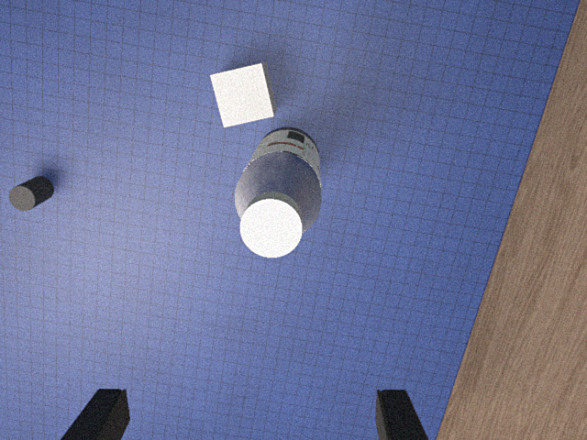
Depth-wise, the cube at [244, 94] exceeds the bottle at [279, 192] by 9 cm.
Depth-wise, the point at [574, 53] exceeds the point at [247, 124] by 56 cm.
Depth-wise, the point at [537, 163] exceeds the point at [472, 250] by 60 cm.
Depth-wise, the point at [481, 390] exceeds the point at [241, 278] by 77 cm.
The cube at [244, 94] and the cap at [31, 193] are 18 cm apart.
